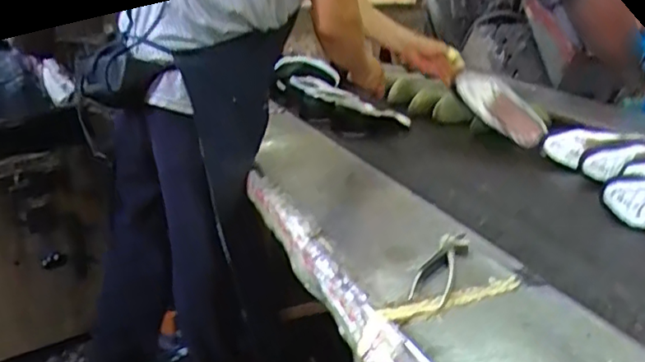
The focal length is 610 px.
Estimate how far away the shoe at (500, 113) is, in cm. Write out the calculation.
Opposite edges: (460, 71), (539, 142)
Real size parallel to the image plane ~ 24.5 cm
Size in the image = sqrt((539 - 460)**2 + (142 - 71)**2) = 106 px
Depth = focal length * real size / size in the image = 610 * 24.5 / 106 = 141.0 cm
